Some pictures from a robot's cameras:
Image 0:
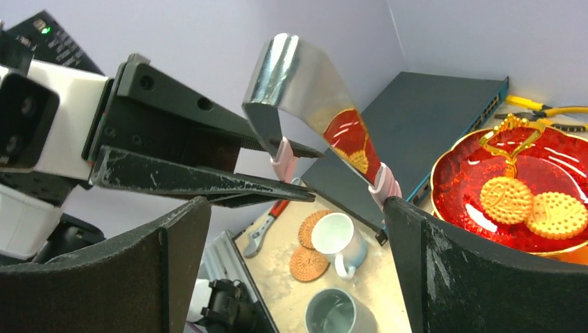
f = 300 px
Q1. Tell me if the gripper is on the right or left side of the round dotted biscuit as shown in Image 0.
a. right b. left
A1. b

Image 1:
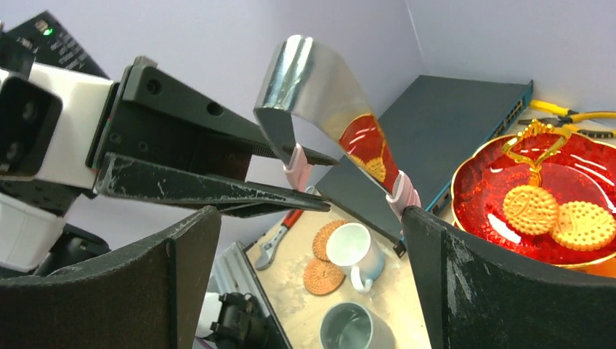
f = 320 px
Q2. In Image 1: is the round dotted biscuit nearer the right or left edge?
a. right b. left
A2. a

